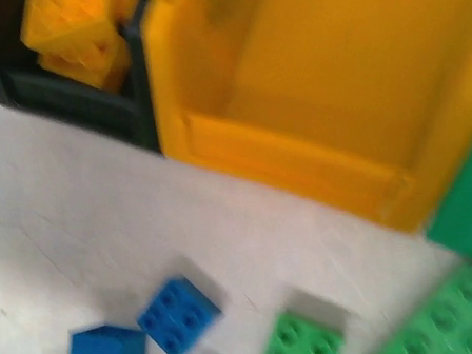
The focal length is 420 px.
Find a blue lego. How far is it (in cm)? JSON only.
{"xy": [179, 313], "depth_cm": 21.3}
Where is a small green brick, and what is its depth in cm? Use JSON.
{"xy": [463, 329], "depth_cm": 16.7}
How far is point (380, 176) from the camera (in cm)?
15.8
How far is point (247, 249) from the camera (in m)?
0.222
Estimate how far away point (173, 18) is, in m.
0.160
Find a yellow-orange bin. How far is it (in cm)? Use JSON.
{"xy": [338, 86], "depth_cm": 20.6}
